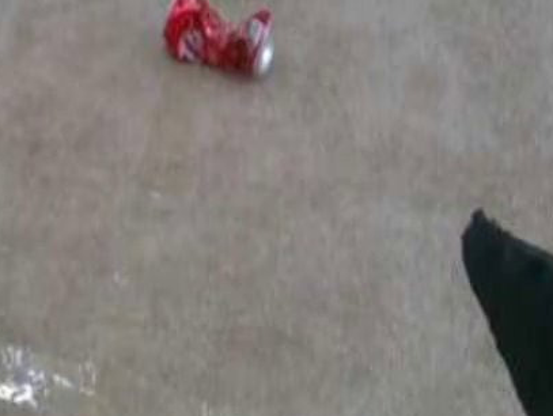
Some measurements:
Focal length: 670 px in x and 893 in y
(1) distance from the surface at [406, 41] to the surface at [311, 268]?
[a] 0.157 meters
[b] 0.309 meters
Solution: b
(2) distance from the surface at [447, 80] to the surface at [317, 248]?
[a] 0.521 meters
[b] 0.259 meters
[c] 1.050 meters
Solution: b
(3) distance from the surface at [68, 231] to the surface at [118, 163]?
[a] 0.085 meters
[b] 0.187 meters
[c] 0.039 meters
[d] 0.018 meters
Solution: a
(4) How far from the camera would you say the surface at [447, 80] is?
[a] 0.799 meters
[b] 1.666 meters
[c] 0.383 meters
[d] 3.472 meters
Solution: a
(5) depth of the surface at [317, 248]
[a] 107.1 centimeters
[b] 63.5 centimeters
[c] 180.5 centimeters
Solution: b
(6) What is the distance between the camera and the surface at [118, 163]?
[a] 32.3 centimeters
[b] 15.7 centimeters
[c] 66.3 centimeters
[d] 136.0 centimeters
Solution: c
